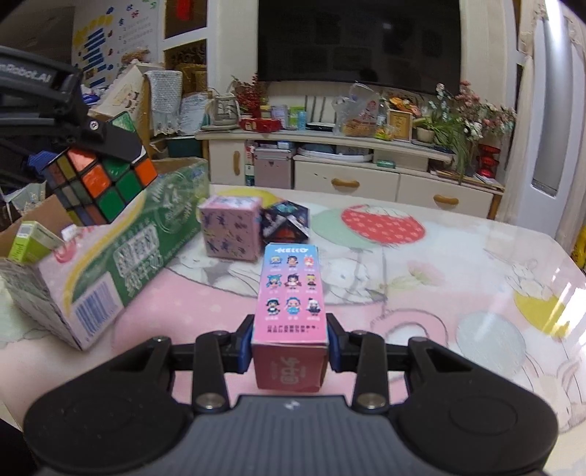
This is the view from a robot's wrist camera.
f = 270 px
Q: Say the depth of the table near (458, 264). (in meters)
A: 0.32 m
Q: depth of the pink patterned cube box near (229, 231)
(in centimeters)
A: 30 cm
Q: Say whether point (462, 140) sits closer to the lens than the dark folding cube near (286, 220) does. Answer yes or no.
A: no
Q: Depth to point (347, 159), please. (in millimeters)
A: 1263 mm
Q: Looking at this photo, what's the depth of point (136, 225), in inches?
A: 10 in
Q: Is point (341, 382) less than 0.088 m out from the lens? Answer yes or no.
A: no
